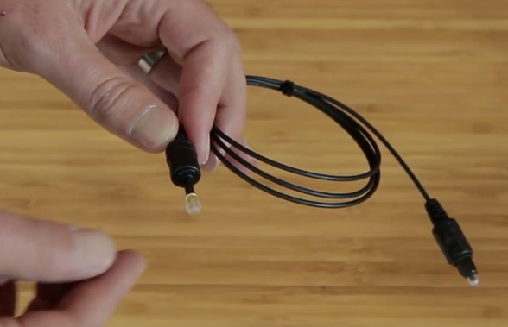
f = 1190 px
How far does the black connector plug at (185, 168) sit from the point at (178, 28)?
4.1 inches
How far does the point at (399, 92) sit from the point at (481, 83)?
1.8 inches
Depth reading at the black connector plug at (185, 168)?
19.1 inches
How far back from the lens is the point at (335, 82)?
25.7 inches
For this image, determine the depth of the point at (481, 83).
25.8 inches
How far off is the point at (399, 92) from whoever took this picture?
25.5 inches
